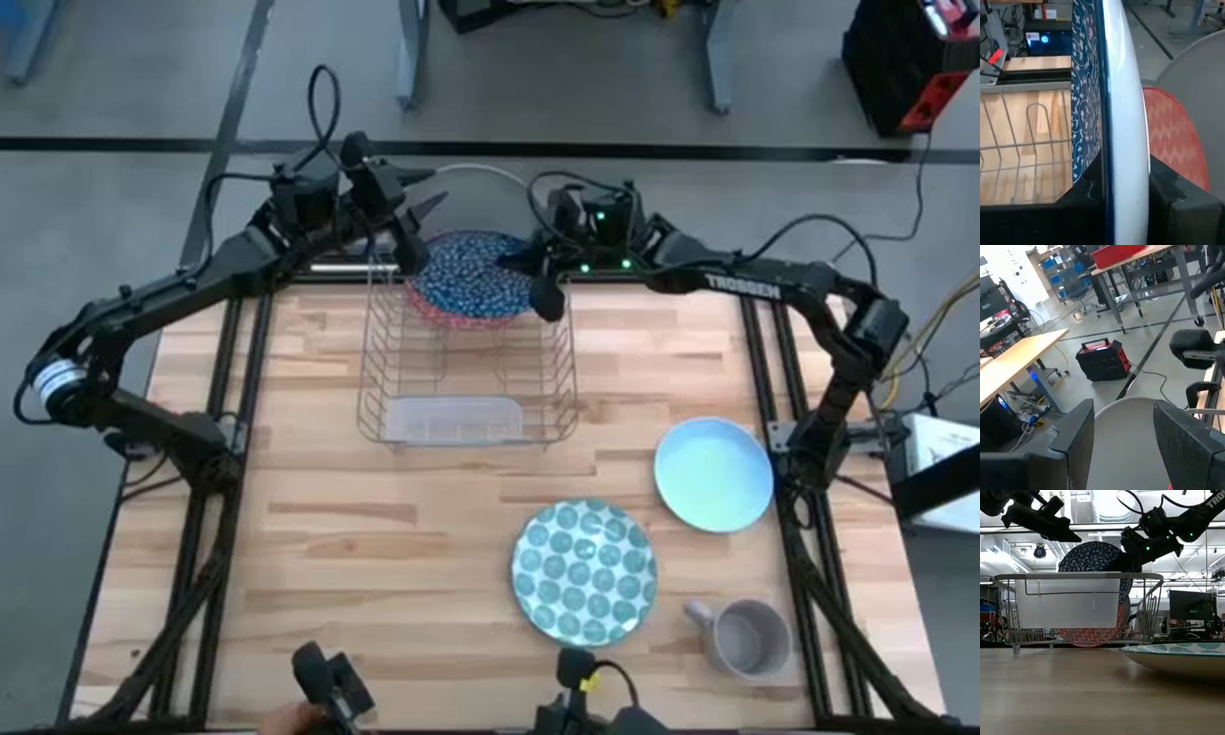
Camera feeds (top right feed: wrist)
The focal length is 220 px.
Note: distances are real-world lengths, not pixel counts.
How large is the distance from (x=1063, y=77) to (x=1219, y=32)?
1.385 feet

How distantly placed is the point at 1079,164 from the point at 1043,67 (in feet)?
1.656

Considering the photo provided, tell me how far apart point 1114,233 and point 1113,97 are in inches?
1.55

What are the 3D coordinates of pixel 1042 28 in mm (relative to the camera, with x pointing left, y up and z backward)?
(502, 793, -1883)

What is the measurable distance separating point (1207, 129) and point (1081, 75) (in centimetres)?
14.1

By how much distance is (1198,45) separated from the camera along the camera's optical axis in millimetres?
234

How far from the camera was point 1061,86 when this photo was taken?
0.312 metres

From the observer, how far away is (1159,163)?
0.284 feet

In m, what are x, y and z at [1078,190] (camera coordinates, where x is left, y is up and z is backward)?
(0.007, -0.020, -0.066)

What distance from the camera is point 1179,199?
6.0 centimetres

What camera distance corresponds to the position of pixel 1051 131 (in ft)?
1.423

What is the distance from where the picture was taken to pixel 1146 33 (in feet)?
10.870

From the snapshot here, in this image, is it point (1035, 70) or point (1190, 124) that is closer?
point (1190, 124)

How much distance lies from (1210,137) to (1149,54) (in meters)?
2.736

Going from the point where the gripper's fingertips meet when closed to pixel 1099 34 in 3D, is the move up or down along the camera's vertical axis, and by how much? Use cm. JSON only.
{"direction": "up", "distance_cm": 4.7}

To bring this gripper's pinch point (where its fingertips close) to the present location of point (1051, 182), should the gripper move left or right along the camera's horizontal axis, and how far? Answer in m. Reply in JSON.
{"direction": "left", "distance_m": 0.093}

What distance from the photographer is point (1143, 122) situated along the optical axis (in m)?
0.073

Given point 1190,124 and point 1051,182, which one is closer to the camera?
point 1190,124

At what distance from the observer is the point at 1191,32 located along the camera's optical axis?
10.655 feet

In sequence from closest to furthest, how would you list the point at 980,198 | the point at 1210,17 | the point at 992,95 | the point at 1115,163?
the point at 1115,163 < the point at 980,198 < the point at 992,95 < the point at 1210,17

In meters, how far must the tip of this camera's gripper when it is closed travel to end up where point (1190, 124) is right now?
0.071

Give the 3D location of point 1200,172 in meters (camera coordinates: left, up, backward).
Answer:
(-0.061, -0.031, -0.135)

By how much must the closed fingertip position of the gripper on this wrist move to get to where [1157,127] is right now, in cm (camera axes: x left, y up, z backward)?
(-2.4, 1.4, -4.6)

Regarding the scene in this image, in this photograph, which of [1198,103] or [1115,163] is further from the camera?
[1198,103]

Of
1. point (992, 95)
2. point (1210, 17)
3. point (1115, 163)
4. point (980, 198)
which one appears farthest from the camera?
point (1210, 17)

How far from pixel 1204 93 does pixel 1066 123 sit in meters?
0.289

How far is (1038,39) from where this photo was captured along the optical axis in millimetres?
1920
